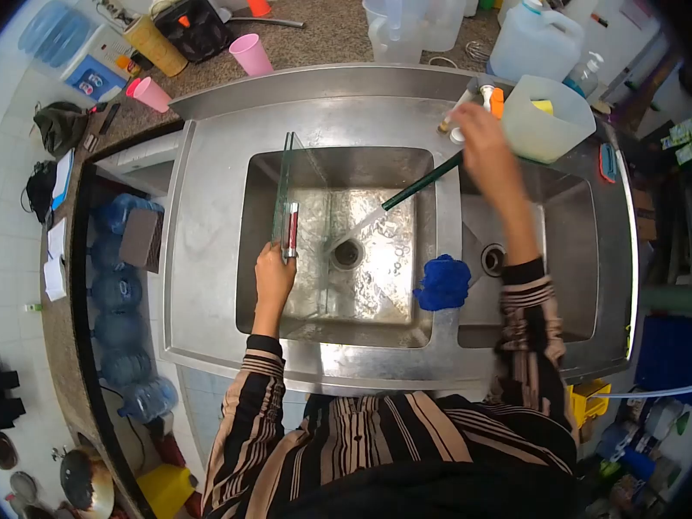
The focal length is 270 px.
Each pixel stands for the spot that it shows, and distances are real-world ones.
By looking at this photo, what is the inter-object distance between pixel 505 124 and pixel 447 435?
56.4 centimetres

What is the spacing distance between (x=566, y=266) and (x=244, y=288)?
106.1 cm

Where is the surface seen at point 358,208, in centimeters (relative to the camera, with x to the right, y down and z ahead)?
(4.2, -16.6, 86.0)

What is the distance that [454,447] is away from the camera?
21.0 cm

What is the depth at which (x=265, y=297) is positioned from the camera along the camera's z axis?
1.351 ft

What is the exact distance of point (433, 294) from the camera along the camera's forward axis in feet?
1.741

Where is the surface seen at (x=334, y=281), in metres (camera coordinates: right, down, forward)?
(-0.038, 0.070, 0.870)

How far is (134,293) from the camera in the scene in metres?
1.317

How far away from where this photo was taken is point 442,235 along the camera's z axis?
538 mm

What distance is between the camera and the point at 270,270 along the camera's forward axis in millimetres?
421

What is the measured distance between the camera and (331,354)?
55.0 cm

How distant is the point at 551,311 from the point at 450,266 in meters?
0.255

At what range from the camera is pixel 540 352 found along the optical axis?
0.872 feet

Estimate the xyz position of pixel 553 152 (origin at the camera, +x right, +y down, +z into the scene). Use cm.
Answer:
(47.6, -24.8, 43.1)

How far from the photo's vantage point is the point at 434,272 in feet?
1.723

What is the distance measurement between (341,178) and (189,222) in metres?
0.486

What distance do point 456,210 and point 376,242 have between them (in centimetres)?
34.9
